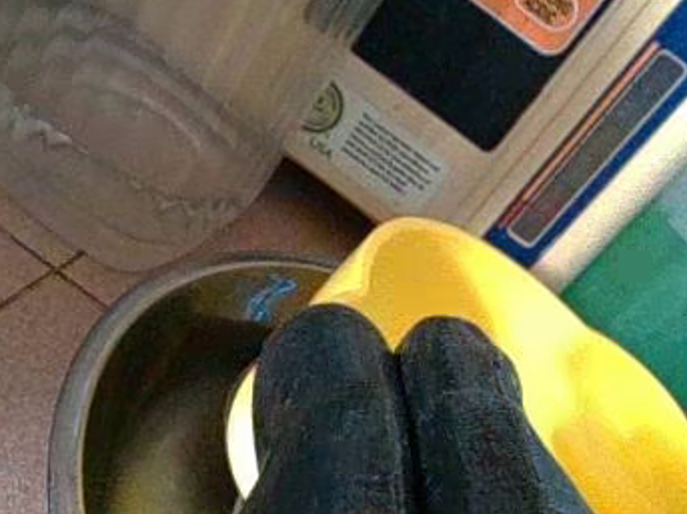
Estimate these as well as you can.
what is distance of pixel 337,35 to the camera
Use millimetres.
248

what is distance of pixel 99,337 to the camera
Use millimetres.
172

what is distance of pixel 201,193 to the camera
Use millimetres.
245

